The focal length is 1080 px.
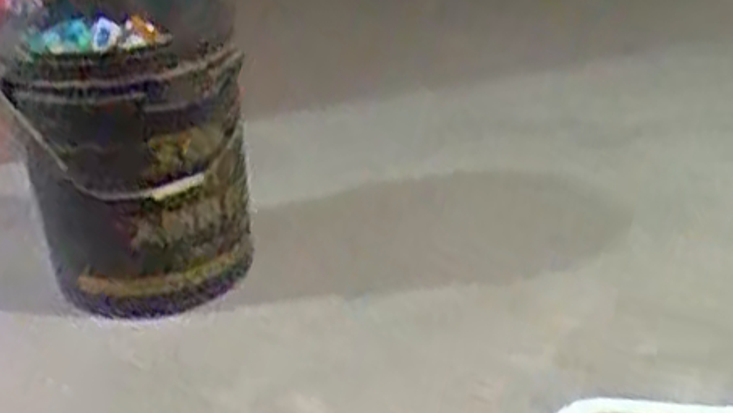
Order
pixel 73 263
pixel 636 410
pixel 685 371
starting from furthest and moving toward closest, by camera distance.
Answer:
pixel 73 263 → pixel 685 371 → pixel 636 410

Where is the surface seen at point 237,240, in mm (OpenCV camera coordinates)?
(-184, 48, 1539)

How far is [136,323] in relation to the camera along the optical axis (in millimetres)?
1543

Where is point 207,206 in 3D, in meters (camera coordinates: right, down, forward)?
(-0.216, 0.000, 1.480)

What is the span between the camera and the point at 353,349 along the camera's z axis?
1.446m

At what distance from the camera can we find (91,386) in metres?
1.549

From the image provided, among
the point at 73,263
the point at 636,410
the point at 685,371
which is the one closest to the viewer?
the point at 636,410

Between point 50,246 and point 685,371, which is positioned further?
point 50,246

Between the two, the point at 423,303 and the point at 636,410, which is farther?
the point at 423,303

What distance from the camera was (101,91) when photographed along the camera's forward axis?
4.834 feet

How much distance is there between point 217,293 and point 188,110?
0.261 meters

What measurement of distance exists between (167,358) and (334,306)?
0.240 metres

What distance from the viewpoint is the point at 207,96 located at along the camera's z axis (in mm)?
1457

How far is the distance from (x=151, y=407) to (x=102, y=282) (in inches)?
7.60

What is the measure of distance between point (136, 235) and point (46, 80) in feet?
0.796

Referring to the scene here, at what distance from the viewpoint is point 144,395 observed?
1506 millimetres

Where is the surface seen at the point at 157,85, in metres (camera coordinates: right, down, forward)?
(-0.281, -0.164, 1.466)

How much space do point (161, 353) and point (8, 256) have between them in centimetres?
28.4

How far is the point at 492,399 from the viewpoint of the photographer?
1388 mm

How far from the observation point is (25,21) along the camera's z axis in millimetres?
1562

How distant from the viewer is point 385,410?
4.555 feet

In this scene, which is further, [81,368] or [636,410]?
[81,368]

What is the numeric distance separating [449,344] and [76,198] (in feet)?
1.779
